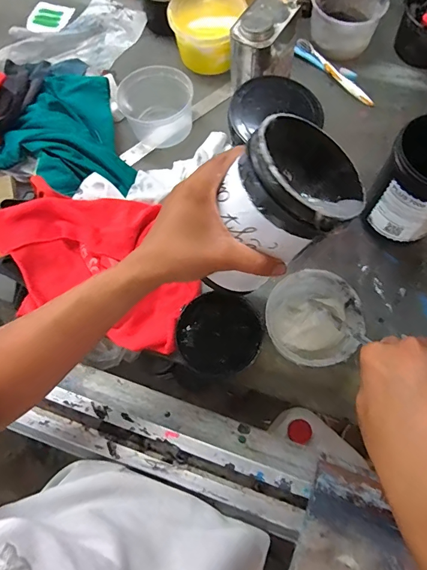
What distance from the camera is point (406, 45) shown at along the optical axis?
25.87 inches

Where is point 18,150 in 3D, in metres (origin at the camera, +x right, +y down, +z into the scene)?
(-0.281, -0.195, 0.582)

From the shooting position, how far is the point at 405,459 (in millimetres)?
220

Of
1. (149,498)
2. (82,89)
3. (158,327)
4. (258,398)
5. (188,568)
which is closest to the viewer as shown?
(188,568)

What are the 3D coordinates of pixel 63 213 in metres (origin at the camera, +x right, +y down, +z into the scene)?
(-0.202, -0.097, 0.544)

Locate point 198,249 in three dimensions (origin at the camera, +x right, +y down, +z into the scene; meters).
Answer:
(-0.012, -0.031, 0.340)

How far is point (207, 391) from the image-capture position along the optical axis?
126.0 centimetres

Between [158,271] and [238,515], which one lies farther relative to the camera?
[238,515]

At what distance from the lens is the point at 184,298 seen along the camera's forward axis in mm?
550

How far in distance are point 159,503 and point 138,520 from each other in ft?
0.094

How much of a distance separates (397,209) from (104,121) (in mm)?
451

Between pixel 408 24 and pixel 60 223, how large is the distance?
0.641 meters

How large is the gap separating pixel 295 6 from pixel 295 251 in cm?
38.3

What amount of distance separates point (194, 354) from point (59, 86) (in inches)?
18.88

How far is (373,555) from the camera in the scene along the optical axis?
40.7cm

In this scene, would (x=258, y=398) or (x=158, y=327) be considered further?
(x=258, y=398)

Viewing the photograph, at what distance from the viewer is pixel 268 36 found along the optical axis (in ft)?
1.589

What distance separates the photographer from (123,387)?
52.0 centimetres

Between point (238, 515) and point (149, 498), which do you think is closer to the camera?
point (149, 498)

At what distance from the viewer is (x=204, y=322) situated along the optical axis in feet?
1.737

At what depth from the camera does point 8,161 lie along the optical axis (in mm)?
611

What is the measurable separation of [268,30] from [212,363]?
1.401ft

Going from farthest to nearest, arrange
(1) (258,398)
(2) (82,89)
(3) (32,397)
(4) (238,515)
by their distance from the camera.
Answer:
(1) (258,398), (2) (82,89), (4) (238,515), (3) (32,397)
